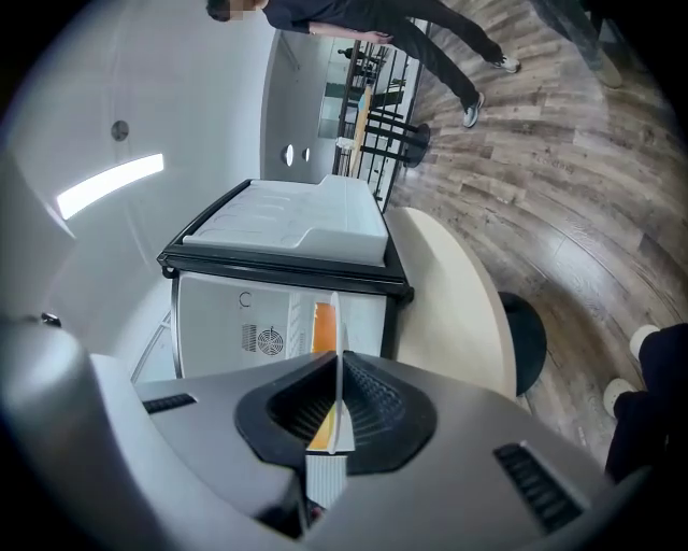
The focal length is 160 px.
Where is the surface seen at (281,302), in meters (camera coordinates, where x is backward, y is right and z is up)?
(-0.469, -0.188, -0.088)

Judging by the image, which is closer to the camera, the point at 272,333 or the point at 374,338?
the point at 374,338

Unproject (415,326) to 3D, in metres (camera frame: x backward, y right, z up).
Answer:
(-0.269, 0.128, -0.094)

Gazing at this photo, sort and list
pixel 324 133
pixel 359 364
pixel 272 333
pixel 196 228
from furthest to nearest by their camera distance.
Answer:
1. pixel 324 133
2. pixel 272 333
3. pixel 196 228
4. pixel 359 364

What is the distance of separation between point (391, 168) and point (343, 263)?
8.415 feet

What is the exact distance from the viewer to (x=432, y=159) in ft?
4.25

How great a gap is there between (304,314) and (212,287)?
0.27 meters

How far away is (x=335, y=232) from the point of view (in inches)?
9.28

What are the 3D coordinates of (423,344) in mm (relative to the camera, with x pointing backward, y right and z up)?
(-238, 129, -115)

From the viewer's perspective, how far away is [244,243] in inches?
9.45

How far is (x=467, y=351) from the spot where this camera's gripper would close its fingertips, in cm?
15.5

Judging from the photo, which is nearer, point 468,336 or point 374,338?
point 468,336

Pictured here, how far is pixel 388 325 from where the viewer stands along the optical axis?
293mm

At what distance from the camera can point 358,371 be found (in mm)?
84

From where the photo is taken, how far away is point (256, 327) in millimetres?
456

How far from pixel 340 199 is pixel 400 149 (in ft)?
7.67

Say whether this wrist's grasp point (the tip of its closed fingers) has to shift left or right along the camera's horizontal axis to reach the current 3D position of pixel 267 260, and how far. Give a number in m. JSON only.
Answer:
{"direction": "left", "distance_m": 0.108}

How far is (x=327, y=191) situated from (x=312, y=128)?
3701mm

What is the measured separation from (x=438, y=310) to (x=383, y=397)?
19.2 cm

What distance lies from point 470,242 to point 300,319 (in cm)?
113.4

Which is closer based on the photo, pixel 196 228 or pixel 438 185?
pixel 196 228

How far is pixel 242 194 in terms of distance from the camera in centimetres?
40.3

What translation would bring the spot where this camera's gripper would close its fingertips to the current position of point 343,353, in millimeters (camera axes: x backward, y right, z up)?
(5, 7, 0)

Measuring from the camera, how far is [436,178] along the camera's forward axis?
4.146 feet

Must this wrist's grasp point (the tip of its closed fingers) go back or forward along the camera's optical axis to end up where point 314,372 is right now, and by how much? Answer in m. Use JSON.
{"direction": "back", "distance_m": 0.028}

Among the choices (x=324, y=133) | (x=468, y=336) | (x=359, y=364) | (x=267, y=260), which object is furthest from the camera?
(x=324, y=133)

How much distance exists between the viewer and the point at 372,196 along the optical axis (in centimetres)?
37.1
